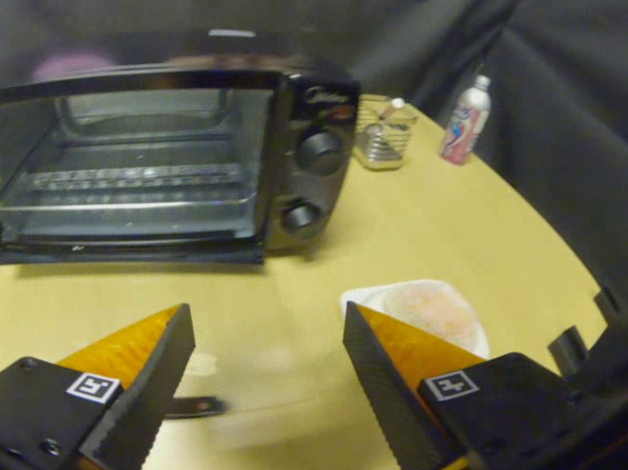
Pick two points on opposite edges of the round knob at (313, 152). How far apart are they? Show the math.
Real size ≈ 3.2 cm
Opposite edges: (295, 152), (342, 152)
Size in the image = 342 - 295 = 47 px
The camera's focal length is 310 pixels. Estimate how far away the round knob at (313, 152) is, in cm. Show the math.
Depth = focal length · real size / size in the image = 310 · 3.2 / 47 = 21.1 cm
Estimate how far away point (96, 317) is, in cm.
20.1
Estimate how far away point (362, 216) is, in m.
0.369
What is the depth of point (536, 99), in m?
0.619
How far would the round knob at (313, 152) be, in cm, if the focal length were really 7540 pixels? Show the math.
Depth = focal length · real size / size in the image = 7540 · 3.2 / 47 = 513.4 cm
